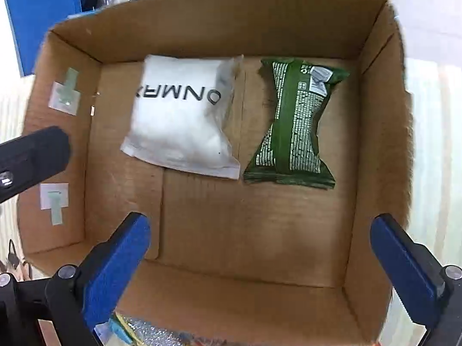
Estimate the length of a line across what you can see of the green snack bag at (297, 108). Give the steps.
True size ~ 10.5 cm
Edges: (288, 184), (303, 60)
Size in the image = sqrt((303 - 288)**2 + (184 - 60)**2) = 125 px
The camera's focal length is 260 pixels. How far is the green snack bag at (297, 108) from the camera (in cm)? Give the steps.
Distance = focal length * true size / size in the image = 260 * 10.5 / 125 = 21.8 cm
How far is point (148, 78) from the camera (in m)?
0.228
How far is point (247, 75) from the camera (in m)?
0.250
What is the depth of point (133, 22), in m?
0.212
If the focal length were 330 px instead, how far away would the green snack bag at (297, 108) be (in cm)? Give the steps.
Distance = focal length * true size / size in the image = 330 * 10.5 / 125 = 27.7 cm
